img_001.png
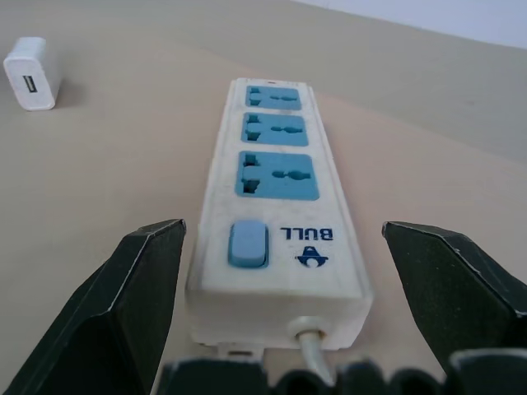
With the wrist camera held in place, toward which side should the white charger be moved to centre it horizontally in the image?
Right
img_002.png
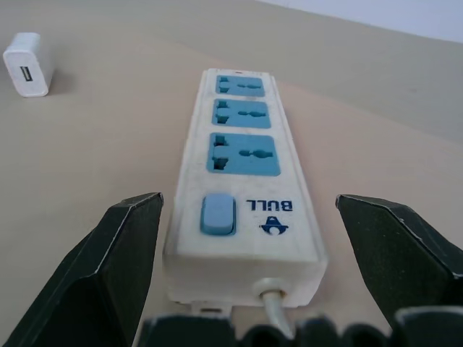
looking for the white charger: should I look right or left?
Left
